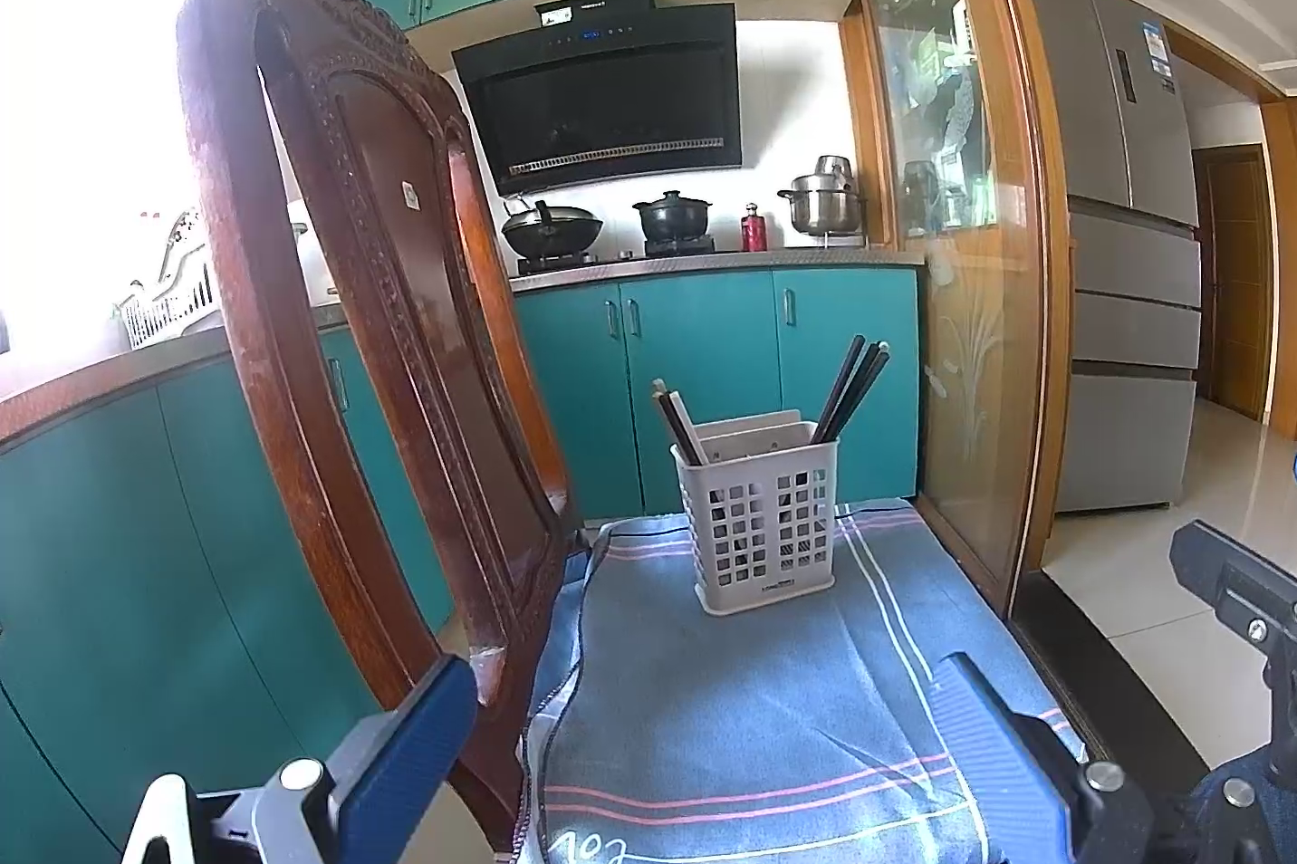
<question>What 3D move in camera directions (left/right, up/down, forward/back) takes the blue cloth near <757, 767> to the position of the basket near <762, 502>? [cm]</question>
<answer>Right 1.6 cm; up 18.0 cm; forward 14.5 cm.</answer>
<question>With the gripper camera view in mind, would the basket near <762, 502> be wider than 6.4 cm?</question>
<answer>Yes.</answer>
